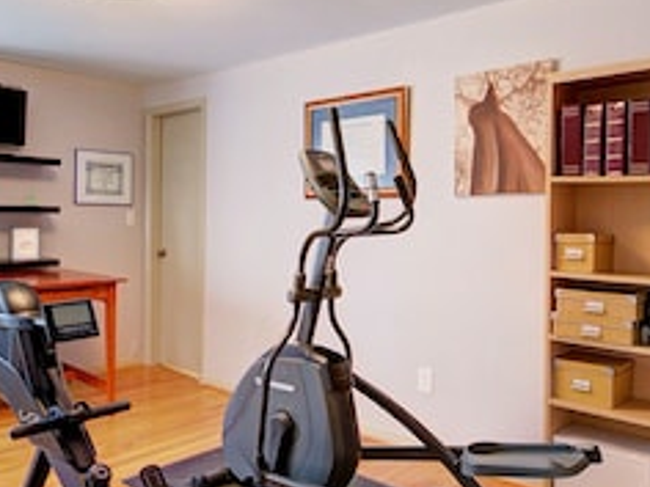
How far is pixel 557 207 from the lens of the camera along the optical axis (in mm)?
2745

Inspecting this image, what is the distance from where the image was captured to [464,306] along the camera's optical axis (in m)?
3.31

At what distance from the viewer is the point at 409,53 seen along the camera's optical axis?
11.3 feet

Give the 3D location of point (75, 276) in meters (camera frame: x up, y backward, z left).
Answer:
(-0.20, -3.72, 1.57)

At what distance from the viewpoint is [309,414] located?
244 cm

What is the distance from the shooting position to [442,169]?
11.0ft

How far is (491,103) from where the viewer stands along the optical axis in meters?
3.18

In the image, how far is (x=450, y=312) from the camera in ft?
11.0

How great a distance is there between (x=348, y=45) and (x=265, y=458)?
231 cm

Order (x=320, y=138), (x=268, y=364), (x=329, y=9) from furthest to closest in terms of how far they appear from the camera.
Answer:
(x=320, y=138) > (x=329, y=9) > (x=268, y=364)

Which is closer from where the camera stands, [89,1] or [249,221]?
[89,1]

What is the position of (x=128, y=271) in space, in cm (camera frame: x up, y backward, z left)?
(-20, -474, 157)

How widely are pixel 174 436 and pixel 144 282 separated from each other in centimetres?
168

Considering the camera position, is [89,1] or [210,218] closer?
[89,1]

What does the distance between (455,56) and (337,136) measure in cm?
126

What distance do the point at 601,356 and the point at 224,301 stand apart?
2331 millimetres

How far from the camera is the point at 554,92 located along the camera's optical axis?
8.88ft

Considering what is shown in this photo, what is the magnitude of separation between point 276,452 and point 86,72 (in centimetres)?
308

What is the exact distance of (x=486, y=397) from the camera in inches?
127

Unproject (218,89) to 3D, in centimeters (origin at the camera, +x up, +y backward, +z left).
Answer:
(108, -432, 79)

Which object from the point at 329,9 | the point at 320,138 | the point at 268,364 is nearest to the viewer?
the point at 268,364

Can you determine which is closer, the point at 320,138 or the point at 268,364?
the point at 268,364

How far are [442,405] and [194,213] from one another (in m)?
2.23
